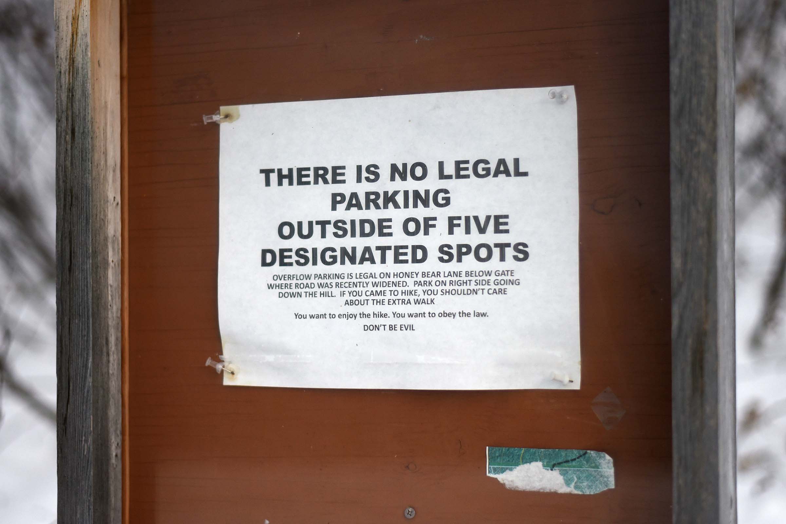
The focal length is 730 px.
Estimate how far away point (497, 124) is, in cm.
56.7
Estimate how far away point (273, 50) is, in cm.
59.6
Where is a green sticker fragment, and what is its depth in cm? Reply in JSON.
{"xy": [550, 469], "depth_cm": 55.5}
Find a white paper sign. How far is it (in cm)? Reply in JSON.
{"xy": [401, 240], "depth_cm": 56.8}
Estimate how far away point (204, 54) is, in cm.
60.7
